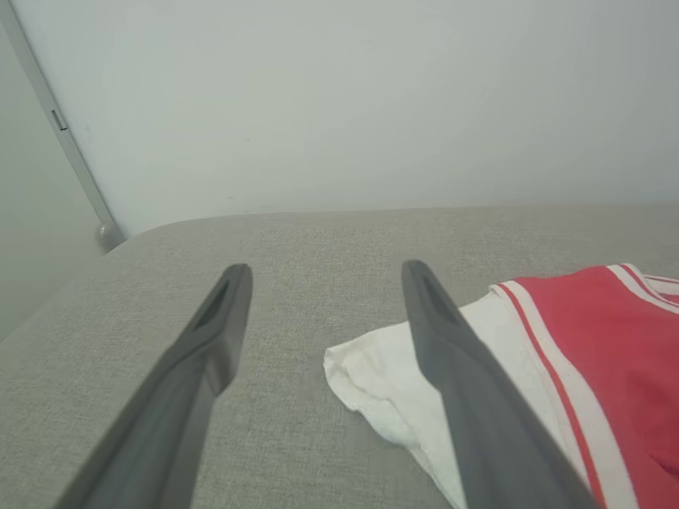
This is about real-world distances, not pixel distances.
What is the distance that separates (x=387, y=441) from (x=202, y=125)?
585 millimetres

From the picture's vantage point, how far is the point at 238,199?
2.259ft

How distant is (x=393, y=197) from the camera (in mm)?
631

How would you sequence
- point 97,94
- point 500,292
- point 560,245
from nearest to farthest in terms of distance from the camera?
point 500,292
point 560,245
point 97,94

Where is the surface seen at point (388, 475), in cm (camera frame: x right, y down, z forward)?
(2.3, 10.5, 18.0)

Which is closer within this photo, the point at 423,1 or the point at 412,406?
the point at 412,406

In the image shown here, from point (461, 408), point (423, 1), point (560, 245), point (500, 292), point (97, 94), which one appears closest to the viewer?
point (461, 408)

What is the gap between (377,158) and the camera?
1.968ft

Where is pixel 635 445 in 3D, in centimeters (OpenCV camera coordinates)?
(13.7, 8.9, 17.0)

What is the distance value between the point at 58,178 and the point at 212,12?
1.275 feet

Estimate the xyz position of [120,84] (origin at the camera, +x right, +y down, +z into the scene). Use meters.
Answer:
(-0.358, -0.277, 0.607)

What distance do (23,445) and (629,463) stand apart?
326 mm

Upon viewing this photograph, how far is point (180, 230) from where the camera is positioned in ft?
1.502

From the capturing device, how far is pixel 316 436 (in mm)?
201

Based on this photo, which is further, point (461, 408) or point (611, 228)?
point (611, 228)

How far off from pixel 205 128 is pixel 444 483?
2.010 feet

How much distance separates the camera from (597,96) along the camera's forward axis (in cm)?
49.4

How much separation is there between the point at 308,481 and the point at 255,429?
1.69 inches

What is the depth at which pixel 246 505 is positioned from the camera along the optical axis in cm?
17.9

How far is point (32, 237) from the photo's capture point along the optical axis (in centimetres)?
60.0

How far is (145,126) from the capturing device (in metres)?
0.641

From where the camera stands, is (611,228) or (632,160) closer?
(611,228)

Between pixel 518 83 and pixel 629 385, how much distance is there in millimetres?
445
